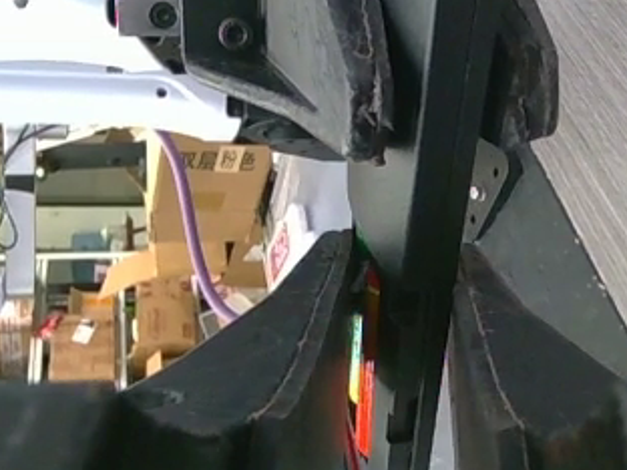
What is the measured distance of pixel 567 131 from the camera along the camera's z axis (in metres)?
0.39

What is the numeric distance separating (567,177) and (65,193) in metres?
4.81

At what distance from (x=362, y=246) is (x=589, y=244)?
26.7cm

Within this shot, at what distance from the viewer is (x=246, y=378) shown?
0.08 meters

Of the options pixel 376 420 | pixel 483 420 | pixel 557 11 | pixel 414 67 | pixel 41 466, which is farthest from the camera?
pixel 557 11

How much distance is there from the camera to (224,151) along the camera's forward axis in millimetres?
971

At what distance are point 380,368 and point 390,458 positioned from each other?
0.059ft

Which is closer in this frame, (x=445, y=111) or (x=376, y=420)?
(x=445, y=111)

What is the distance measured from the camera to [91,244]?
482.6cm

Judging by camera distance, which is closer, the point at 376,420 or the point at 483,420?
the point at 483,420

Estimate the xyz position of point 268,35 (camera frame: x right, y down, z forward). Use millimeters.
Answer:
(-9, -40, 158)

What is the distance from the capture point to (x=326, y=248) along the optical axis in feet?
0.44

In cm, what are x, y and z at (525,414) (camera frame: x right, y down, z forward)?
(1.8, 1.5, 6.7)

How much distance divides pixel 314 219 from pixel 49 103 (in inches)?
17.78

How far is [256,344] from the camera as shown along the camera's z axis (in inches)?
3.64

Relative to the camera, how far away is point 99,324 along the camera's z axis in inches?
150.75

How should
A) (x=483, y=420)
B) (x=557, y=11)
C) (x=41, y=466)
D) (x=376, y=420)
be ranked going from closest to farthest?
(x=41, y=466), (x=483, y=420), (x=376, y=420), (x=557, y=11)

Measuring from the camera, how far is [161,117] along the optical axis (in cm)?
43.3

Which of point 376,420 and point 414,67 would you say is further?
point 376,420

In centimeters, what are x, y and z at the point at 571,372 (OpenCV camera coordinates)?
(2.7, 1.4, 8.1)

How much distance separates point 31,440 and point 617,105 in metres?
0.35

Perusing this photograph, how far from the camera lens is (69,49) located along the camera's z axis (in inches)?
12.87

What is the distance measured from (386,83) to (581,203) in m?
0.30
